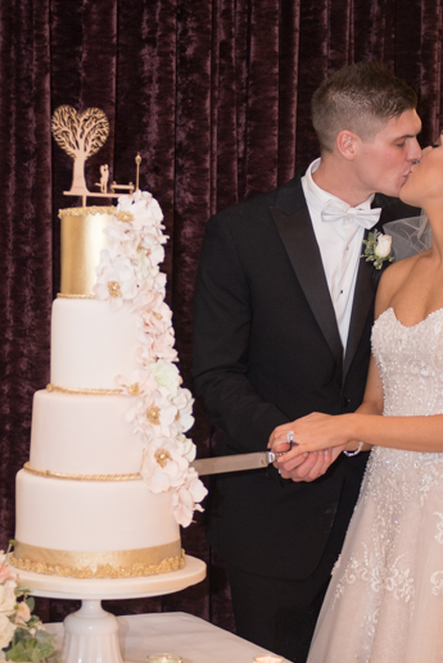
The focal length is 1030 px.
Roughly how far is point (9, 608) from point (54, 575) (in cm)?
12

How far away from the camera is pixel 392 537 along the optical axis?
2.41m

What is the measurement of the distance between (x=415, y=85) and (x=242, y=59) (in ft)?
2.08

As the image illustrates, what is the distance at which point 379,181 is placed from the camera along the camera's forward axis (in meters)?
2.85

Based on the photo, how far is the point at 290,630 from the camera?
9.25ft

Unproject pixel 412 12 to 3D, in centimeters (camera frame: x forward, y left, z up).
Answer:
(365, -66, 109)

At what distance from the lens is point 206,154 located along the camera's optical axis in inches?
131

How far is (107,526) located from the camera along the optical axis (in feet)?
6.03

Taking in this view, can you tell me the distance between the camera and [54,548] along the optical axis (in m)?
1.85

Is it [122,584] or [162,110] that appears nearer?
[122,584]

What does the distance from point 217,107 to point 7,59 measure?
2.21 ft

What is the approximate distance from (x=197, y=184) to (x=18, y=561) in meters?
1.71

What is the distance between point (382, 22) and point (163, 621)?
7.24 ft

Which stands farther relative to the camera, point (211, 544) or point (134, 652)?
point (211, 544)

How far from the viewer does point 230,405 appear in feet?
8.93

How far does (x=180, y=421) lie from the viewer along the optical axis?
6.30 feet

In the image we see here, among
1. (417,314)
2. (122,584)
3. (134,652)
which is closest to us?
(122,584)

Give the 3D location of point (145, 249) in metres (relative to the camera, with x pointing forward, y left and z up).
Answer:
(1.94, 0.14, 0.15)

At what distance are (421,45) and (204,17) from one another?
794mm

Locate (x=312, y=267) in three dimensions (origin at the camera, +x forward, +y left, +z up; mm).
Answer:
(2767, -242, 168)

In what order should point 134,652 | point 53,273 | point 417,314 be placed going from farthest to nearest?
point 53,273 > point 417,314 > point 134,652

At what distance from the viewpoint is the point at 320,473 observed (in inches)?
98.2

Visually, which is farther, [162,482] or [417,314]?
[417,314]
